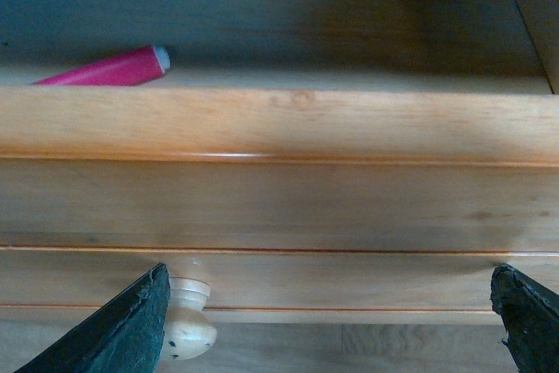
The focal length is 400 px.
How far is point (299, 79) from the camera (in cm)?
20.6
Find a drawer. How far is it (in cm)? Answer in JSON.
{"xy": [292, 189], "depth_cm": 6.7}
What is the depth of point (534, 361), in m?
0.08
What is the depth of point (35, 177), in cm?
6.6
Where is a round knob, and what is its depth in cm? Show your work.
Location: (186, 320)
Edge pixels: (187, 359), (196, 280)
Size in the image = sqrt((196 - 187)^2 + (359 - 280)^2) = 80 px
Physical size ≈ 2.0 cm
Distance from the camera = focal length * physical size / size in the image = 400 * 2.0 / 80 = 10.0 cm
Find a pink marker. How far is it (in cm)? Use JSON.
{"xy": [107, 68], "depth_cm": 19.5}
